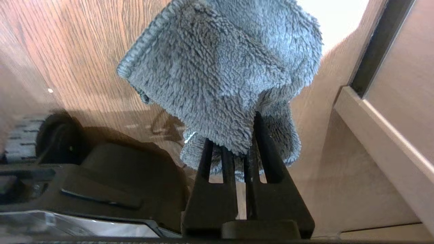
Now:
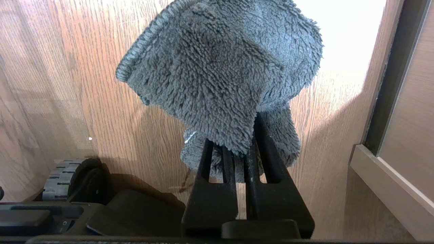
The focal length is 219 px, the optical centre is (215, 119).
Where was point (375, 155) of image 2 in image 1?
[361, 97]
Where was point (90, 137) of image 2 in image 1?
[49, 89]
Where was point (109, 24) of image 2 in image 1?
out of view
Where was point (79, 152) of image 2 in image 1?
[40, 106]
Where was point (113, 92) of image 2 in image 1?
[65, 32]
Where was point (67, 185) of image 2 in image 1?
[32, 145]
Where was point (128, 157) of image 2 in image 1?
[100, 109]
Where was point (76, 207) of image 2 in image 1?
[46, 169]
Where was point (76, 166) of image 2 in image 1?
[38, 124]
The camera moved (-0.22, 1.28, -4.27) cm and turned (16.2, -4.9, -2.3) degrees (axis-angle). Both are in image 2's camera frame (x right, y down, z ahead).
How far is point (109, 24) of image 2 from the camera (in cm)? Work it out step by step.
In image 1: out of view, so can't triangulate
Depth by eye ≈ 40.9 cm
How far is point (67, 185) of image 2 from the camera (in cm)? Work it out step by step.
In image 1: (32, 145)
Lens distortion: small
Without the rotation = (32, 145) rotated by (-16.2, 4.9, 2.3) degrees = (49, 200)
Parallax in x = 49 − 67 = -18 px
Pixels from centre = 49 − 215 = -166 px
Depth = (focal length × move right − pixels from centre × move ahead) / parallax = (219 × (-0.22) − (-166) × (-4.27)) / (-18) = (-48.18 − 708.82) / (-18) = -757 / (-18) = 42.1 cm
